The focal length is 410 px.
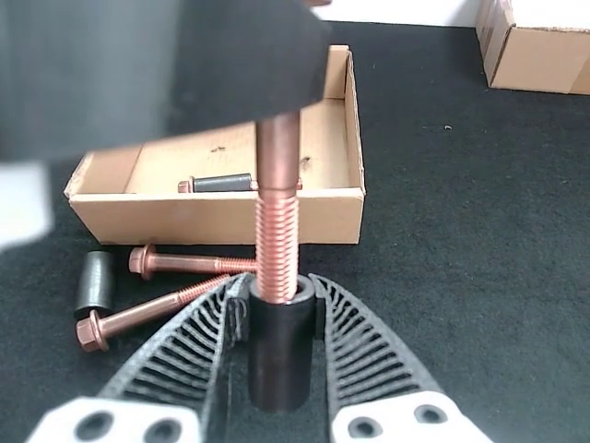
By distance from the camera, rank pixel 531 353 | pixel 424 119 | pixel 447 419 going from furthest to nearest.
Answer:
pixel 424 119, pixel 531 353, pixel 447 419

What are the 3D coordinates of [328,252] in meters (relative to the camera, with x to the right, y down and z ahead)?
(0.014, 0.018, 0.241)

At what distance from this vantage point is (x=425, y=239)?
0.811 feet

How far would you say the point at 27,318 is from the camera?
0.217m

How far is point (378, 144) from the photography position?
0.307 meters

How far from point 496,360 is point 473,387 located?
1.9 cm

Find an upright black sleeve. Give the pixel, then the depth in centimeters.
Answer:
(281,355), 11.9 centimeters

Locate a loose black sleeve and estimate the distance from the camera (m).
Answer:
(94, 281), 0.218 m

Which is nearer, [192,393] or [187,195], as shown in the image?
[192,393]

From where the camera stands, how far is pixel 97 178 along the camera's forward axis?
0.241 m

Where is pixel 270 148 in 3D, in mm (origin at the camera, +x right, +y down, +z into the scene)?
(-8, -17, 95)

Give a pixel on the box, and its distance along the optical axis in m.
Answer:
(222, 219), 0.226 m

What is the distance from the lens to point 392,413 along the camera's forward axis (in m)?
0.076

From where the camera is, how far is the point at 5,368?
0.653ft

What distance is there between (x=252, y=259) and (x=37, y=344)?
115 mm

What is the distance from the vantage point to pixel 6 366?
0.655 ft

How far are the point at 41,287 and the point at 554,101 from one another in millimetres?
386

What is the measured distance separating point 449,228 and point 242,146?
0.154 meters

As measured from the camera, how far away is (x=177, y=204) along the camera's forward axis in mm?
216

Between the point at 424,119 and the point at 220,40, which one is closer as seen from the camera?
the point at 220,40
